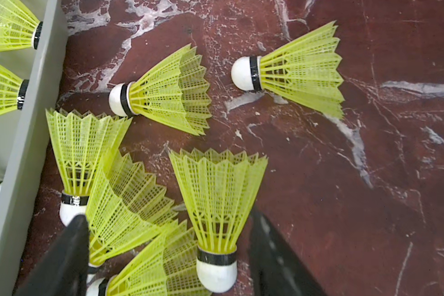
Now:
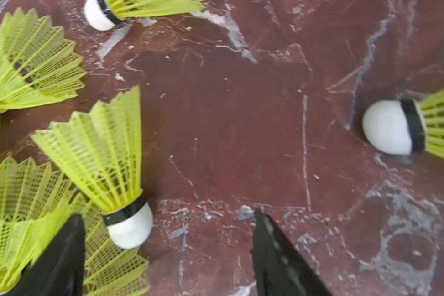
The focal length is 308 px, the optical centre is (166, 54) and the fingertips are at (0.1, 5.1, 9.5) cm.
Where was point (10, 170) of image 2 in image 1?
[125, 165]
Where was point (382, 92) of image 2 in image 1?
out of view
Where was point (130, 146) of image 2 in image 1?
[244, 205]
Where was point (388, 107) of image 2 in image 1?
out of view
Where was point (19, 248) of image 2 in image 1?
[117, 235]
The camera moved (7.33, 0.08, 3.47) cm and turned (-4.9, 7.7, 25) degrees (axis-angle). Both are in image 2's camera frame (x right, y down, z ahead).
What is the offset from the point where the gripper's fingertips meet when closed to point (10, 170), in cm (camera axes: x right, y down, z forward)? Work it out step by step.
In image 1: (125, 165)
Lens distortion: small
With the camera's turn undone = (125, 165) rotated by (4.9, -7.7, -25) degrees = (130, 154)
Parallax in x = 130 − 10 = 120 px
Pixels from centre = 130 − 166 = -36 px
Depth = (focal length × move right − pixels from centre × move ahead) ÷ parallax = (308 × 7.33 − (-36) × 3.47) ÷ 120 = (2257.64 − (-124.92)) ÷ 120 = 2382.56 ÷ 120 = 19.9 cm
Right of the camera ≈ -10.1 cm
Down from the camera ≈ 7.0 cm
From the fingertips = (right, down, depth) − fingertips = (-10.1, 7.0, 19.9) − (0.1, 5.1, 9.5) = (-10.2, 1.9, 10.4) cm
Would the fingertips close on that exact spot? no
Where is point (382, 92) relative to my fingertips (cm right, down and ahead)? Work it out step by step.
In image 1: out of view, so can't triangulate
Estimated depth ≈ 18.1 cm
Right of the camera = (x − centre x) × depth ÷ focal length = (382 − 166) × 18.1 ÷ 308 = 12.7 cm
Down from the camera = (y − centre y) × depth ÷ focal length = (92 − 54) × 18.1 ÷ 308 = 2.2 cm
From the fingertips = (right, down, depth) − fingertips = (12.7, 2.2, 18.1) − (0.1, 5.1, 9.5) = (12.6, -2.9, 8.6) cm
Would the fingertips close on that exact spot? no
